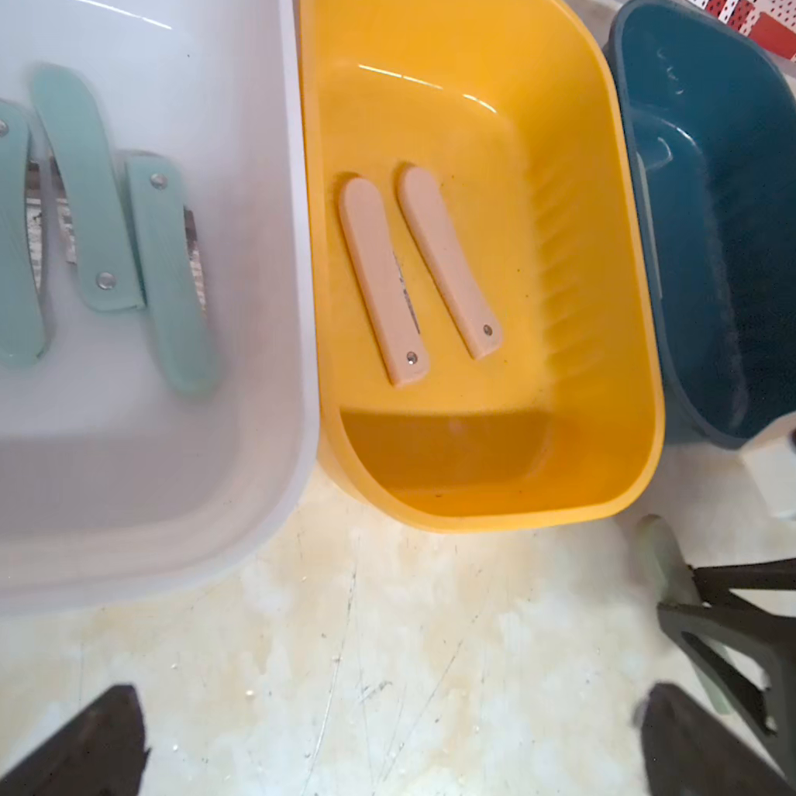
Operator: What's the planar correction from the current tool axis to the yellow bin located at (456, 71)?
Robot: 4.0 centimeters right, 11.8 centimeters up
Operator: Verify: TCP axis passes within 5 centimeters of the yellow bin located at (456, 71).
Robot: no
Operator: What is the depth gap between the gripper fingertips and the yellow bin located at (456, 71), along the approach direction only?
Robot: 27.9 centimeters
